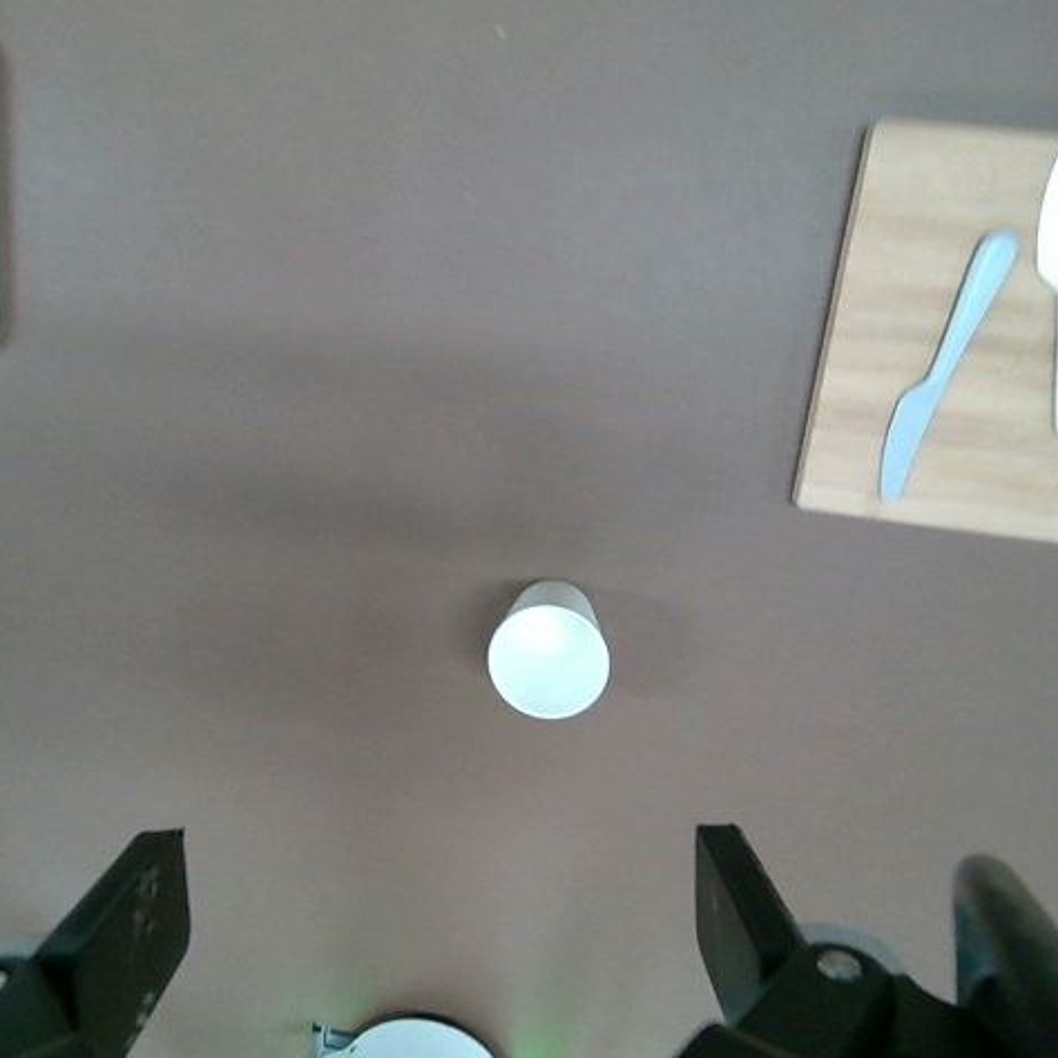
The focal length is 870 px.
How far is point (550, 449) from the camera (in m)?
0.591
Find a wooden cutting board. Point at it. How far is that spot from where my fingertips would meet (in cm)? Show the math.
Where the fingertips would meet: pixel (441, 840), depth ≈ 16.4 cm
Wooden cutting board: pixel (936, 186), depth ≈ 51.4 cm
Forward = object depth - fingertip depth = 51.4 - 16.4 = 35.0 cm
Right of the fingertips ≈ 27.3 cm
Down from the fingertips ≈ -26.4 cm
Total distance = sqrt(forward^2 + right^2 + down^2) = sqrt(35.0^2 + 27.3^2 + (-26.4)^2) = 51.6 cm
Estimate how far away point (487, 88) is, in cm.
53.5
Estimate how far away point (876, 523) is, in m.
0.580
